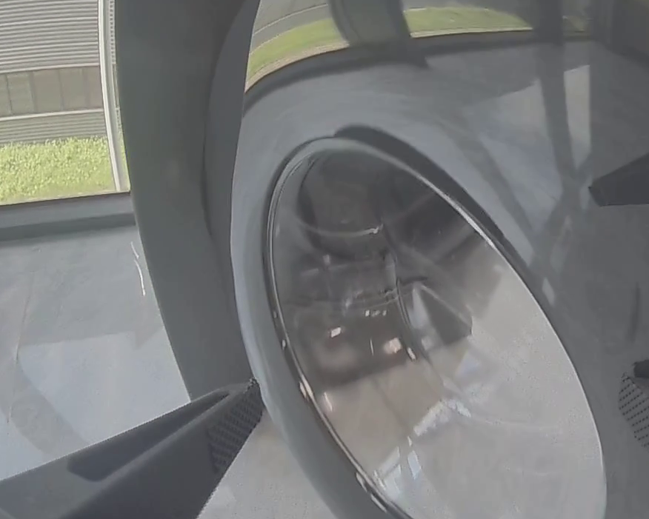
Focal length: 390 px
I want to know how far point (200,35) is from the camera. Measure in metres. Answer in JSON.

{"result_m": 0.271}

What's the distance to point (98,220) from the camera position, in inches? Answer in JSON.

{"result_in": 38.4}

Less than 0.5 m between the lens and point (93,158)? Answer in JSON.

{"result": false}

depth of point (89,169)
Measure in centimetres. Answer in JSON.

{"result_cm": 94.3}

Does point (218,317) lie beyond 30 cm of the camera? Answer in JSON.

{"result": true}

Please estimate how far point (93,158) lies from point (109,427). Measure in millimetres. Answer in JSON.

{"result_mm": 640}

